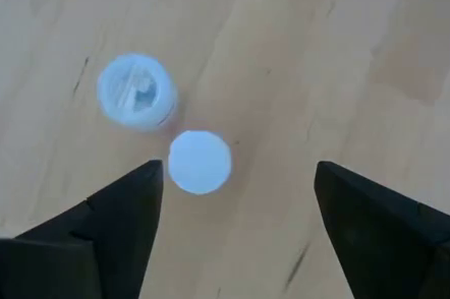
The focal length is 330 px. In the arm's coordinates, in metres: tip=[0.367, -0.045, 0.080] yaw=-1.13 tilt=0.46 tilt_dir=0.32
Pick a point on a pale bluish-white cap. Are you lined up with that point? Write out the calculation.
Pale bluish-white cap: pixel (201, 155)
Going straight down, the gripper lands at: (230, 176)
Offset right in the image ≈ -0.011 m
Offset up in the image ≈ 0.009 m
Image right, in the arm's axes = (cos(yaw), sin(yaw)) = (cos(-1.13), sin(-1.13)) = (0.427, -0.904)
Image up, in the arm's axes = (-sin(yaw), cos(yaw)) = (0.904, 0.427)
Move = offset right * image right + offset up * image up = -0.011 * (0.427, -0.904) + 0.009 * (0.904, 0.427) = (0.003, 0.014) m
Target = tip + move = (0.367, -0.045) + (0.003, 0.014) = (0.370, -0.031) m
Length of the move = sqrt(0.003^2 + 0.014^2) = 0.014 m
Lined up (within 0.02 m)? 0.014 < 0.02, so yes
